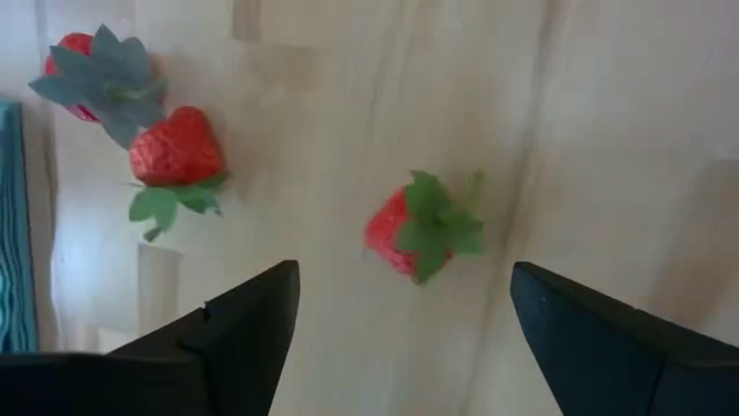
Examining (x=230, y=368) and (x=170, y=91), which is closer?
(x=230, y=368)

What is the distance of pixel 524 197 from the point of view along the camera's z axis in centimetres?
16.0

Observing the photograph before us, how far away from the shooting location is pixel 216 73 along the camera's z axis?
0.574 ft

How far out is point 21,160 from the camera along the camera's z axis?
0.627ft

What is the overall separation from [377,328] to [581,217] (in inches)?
4.24

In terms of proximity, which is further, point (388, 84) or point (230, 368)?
point (388, 84)

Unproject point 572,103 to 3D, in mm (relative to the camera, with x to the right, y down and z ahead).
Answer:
(80, -44, 150)

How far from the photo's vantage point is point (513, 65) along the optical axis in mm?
150

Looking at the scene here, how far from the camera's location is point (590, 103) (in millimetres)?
149

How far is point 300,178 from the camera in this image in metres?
0.18

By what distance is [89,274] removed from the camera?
0.21m

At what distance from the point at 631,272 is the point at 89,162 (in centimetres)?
26.7

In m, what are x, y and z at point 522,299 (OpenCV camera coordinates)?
(0.040, 0.023, 0.100)

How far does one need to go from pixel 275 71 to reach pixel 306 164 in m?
0.04

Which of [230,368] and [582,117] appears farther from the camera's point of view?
[582,117]

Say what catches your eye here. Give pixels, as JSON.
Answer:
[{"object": "strawberry", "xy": [418, 227]}]

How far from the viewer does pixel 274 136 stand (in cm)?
17.7

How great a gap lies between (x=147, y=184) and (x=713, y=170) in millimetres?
223
